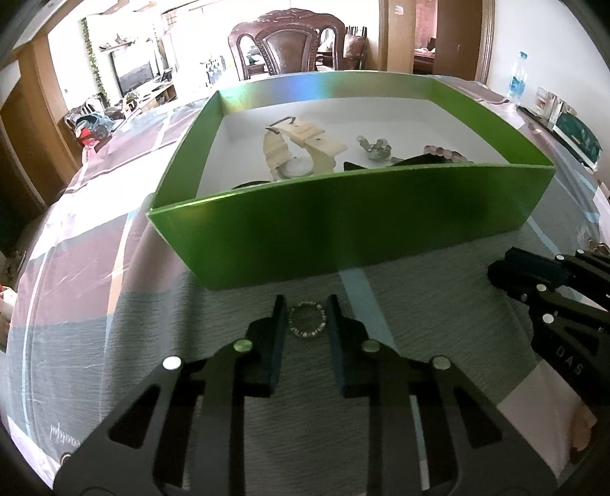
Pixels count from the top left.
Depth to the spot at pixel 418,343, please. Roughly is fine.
Roughly 0.11 meters.
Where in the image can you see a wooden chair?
289,45
